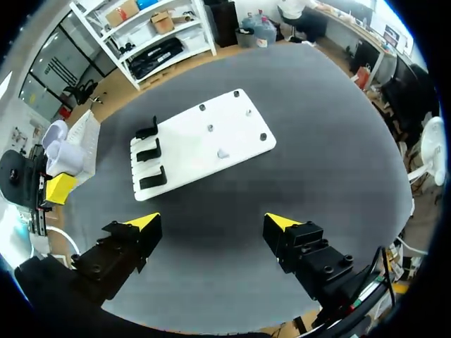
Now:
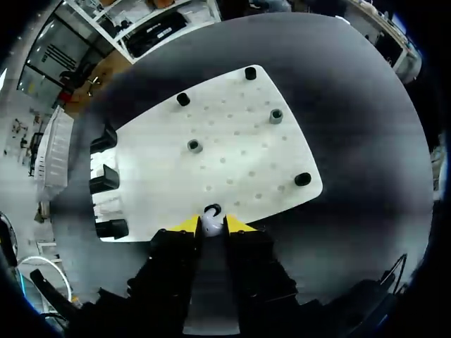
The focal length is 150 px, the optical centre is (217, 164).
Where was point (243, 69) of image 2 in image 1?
[232, 92]
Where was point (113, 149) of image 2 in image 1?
[155, 135]
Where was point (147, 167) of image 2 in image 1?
[182, 142]
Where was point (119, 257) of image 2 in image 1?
[151, 210]
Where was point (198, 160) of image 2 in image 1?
[213, 134]
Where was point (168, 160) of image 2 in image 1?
[196, 137]
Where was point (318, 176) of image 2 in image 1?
[273, 137]
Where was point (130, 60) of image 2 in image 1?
[132, 82]
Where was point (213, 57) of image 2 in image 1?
[216, 85]
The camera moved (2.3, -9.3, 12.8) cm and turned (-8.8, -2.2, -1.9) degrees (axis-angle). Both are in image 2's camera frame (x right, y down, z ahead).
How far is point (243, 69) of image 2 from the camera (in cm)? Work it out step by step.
Same point in image 1: (232, 92)
Lens distortion: too large to triangulate
Depth by eye: about 15.0 cm
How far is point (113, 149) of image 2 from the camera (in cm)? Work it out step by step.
Same point in image 1: (155, 135)
Lens distortion: too large to triangulate
Depth by eye: about 17.7 cm
